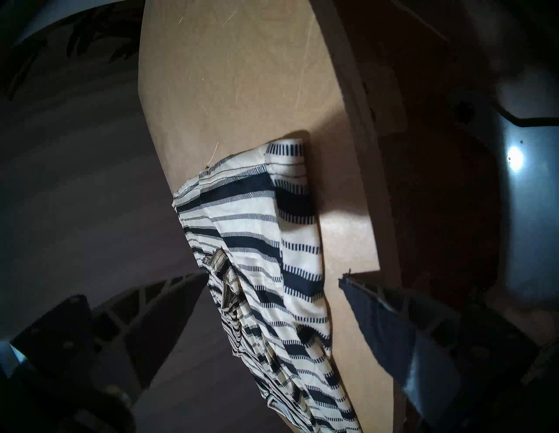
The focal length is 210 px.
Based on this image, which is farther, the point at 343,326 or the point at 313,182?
the point at 343,326

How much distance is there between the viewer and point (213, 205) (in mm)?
227

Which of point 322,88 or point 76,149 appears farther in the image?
point 76,149

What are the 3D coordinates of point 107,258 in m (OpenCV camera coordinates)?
(-0.776, 0.201, 0.884)

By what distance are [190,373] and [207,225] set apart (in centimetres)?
126.2

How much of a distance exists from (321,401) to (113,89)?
1301 mm

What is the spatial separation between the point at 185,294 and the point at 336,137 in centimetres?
9.4

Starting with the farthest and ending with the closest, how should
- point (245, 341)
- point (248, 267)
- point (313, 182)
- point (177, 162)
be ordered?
point (245, 341) > point (177, 162) > point (248, 267) > point (313, 182)

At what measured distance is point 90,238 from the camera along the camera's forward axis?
84.2 cm

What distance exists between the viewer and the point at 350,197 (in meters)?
0.097

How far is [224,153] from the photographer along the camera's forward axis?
19.3 cm

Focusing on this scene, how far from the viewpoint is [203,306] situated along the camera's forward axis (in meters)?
1.146

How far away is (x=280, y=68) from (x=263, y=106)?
26mm

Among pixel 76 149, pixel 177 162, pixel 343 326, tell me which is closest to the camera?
pixel 343 326

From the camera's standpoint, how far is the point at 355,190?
9.3cm

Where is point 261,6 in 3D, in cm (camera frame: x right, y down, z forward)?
(-0.8, -10.8, 9.2)

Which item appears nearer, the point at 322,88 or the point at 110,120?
the point at 322,88

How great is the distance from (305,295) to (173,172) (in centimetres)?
41.1

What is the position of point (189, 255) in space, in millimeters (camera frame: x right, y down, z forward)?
(-456, 214, 1087)

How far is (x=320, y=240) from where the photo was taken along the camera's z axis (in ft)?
0.405

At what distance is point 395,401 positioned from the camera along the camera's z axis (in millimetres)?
120

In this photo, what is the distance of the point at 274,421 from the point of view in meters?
1.447

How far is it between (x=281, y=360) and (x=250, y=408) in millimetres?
1633
